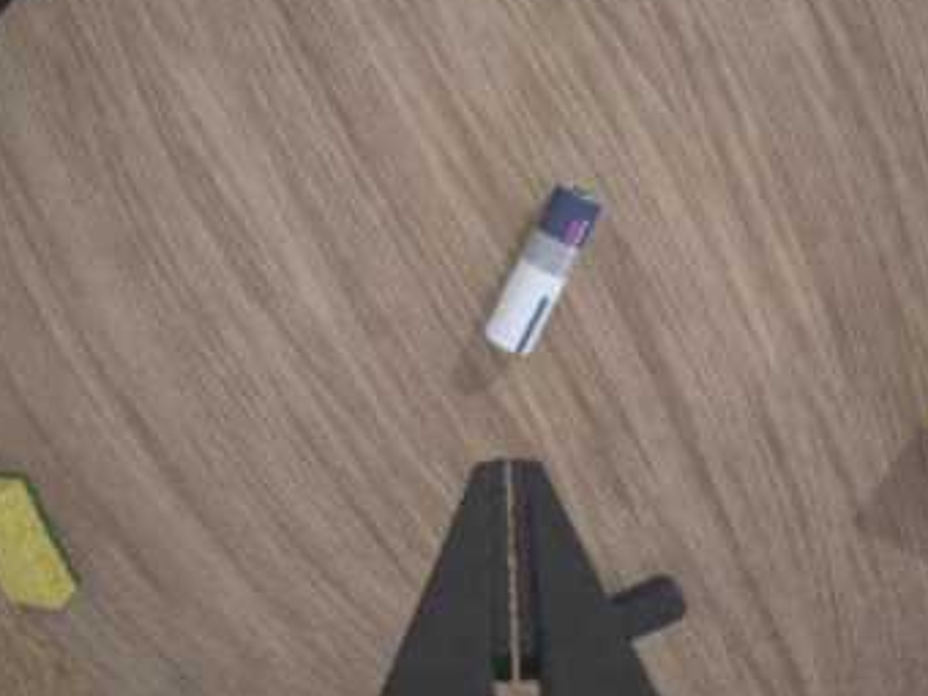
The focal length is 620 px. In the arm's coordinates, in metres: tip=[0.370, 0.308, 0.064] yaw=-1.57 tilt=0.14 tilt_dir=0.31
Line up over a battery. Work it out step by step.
Battery: at (541, 268)
Spot straight below the gripper: (518, 267)
Error right in the image ≈ 0.009 m
Error up in the image ≈ 0.001 m
Image right, in the arm's axes = (cos(yaw), sin(yaw)) = (cos(-1.57), sin(-1.57)) = (0.001, -1.000)
Image up, in the arm's axes = (-sin(yaw), cos(yaw)) = (1.000, 0.001)
Move = error right × image right + error up × image up = 0.009 × (0.001, -1.000) + 0.001 × (1.000, 0.001) = (0.001, -0.009) m
Goal = tip + move = (0.370, 0.308) + (0.001, -0.009) = (0.371, 0.299) m
Distance to move = √(0.001² + (-0.009)²) = 0.009 m
Lined up before the move (within 0.02 m)? 0.009 < 0.02, so yes
